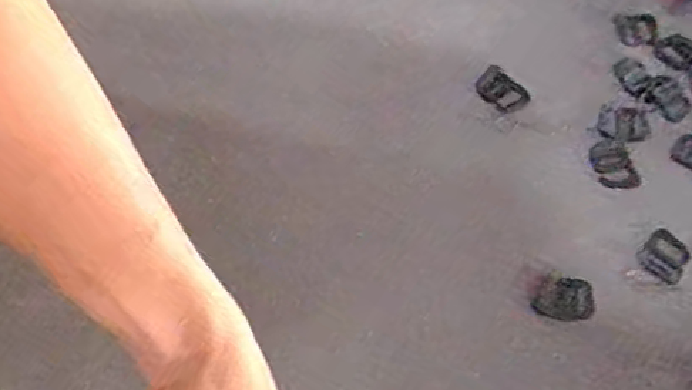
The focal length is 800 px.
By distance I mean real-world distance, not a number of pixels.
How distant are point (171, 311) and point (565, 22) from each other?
0.38 m

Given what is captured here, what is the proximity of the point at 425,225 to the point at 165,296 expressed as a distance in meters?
0.21

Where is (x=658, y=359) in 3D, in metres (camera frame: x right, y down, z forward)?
(0.170, 0.090, 0.444)

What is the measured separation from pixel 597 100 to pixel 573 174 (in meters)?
0.06

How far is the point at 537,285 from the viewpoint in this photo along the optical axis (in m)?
0.46

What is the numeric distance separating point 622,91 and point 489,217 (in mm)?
134

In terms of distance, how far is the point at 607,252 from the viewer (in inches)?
18.63

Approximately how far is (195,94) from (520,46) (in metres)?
0.22

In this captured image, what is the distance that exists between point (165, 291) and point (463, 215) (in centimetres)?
22.6

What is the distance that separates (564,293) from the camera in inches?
17.99

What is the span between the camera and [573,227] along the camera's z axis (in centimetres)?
48.2

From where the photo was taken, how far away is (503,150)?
0.51m

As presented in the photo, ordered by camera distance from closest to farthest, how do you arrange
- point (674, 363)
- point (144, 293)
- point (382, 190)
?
point (144, 293) < point (674, 363) < point (382, 190)

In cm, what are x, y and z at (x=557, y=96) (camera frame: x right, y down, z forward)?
(13.6, -6.4, 52.2)

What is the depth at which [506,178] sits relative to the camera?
492mm

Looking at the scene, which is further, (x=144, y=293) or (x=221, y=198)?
(x=221, y=198)

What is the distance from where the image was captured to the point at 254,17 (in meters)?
0.56

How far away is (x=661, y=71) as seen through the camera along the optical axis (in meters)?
0.54

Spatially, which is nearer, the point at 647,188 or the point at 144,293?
the point at 144,293

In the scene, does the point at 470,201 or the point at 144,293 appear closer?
the point at 144,293

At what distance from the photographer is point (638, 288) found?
466 millimetres

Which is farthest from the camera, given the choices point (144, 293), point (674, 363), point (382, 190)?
point (382, 190)

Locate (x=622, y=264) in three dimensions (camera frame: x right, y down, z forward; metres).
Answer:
(0.160, 0.040, 0.471)
